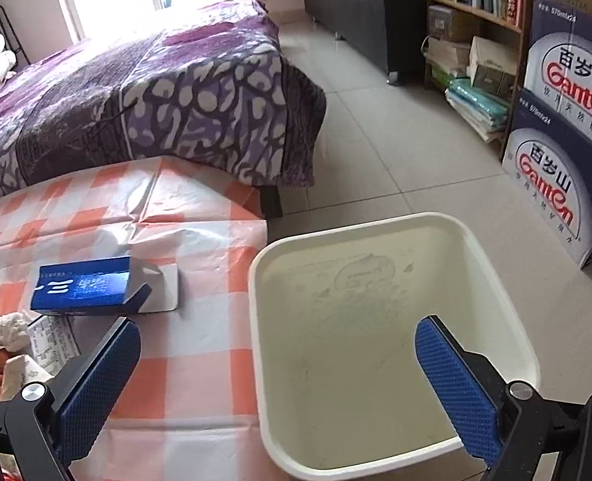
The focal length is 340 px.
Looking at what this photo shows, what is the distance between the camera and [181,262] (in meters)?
0.323

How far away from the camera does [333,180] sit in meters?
0.789

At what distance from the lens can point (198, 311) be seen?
28.3 cm

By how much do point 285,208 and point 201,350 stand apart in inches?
20.05

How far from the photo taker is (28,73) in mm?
1201

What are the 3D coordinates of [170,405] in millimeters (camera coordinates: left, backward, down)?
(96, -228, 129)

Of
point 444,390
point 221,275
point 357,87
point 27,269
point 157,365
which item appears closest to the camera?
point 444,390

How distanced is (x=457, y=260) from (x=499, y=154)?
642 millimetres

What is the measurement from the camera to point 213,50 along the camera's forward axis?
0.531m

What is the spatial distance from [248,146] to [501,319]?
41.4cm

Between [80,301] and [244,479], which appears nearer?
[244,479]

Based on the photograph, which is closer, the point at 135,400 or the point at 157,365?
the point at 135,400

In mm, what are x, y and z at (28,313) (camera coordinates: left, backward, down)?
(308, -294, 89)

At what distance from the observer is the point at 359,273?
0.370 m

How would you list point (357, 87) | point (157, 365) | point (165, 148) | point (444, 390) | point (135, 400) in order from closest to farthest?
point (444, 390) → point (135, 400) → point (157, 365) → point (165, 148) → point (357, 87)

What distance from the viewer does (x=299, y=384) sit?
446mm

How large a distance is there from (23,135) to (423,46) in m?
1.188

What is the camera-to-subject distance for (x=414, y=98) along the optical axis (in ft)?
3.429

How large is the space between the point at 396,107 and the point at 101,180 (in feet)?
2.976

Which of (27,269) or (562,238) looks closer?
(27,269)

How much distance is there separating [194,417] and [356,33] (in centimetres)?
147.3

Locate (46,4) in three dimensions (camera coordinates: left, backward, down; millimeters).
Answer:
(1851, -1529, -1756)

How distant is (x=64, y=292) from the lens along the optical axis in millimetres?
249
